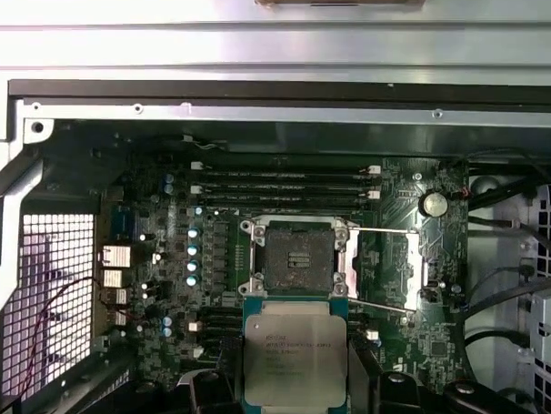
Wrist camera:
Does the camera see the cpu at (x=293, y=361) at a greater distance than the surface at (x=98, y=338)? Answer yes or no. No
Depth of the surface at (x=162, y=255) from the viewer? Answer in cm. Maybe 31.2 centimetres.
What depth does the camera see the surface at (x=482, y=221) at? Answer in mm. Roughly 318 millimetres from the viewpoint.
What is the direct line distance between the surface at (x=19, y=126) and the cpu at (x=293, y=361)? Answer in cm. Roughly 16.8 centimetres.
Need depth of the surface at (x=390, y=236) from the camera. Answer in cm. It's about 31.0 centimetres away.
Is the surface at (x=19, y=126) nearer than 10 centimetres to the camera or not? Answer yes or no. No
